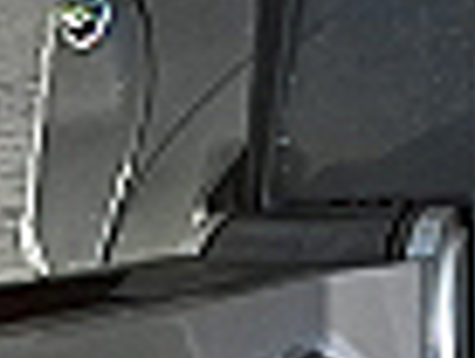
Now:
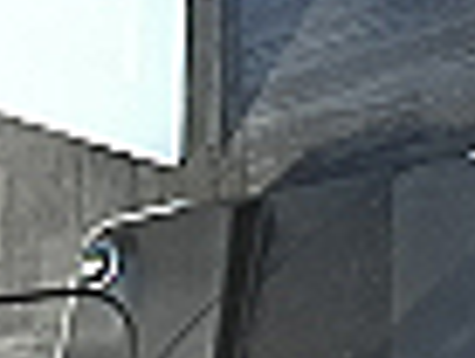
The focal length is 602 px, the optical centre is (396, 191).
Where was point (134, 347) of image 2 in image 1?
[140, 116]
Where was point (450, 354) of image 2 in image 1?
out of view
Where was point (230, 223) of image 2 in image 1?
out of view
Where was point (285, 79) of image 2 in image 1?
out of view
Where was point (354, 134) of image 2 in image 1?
out of view
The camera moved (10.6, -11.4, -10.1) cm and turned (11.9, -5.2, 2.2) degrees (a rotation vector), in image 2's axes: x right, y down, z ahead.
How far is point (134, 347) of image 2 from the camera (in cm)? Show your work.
Same point in image 1: (140, 116)
Lens distortion: small
With the camera's turn undone = (140, 116) rotated by (-11.9, 5.2, -2.2) degrees = (203, 251)
Disparity in y = 251 - 347 = -96 px
Pixels from centre = 251 - 191 = 60 px
Depth = (focal length × move down - pixels from centre × move ahead) / disparity = (602 × (-11.4) - 60 × (-10.1)) / (-96) = (-6862.8 - (-606)) / (-96) = -6256.8 / (-96) = 65.2 cm
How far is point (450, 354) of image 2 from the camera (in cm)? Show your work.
Same point in image 1: out of view, so can't triangulate
Depth ≈ 49.0 cm
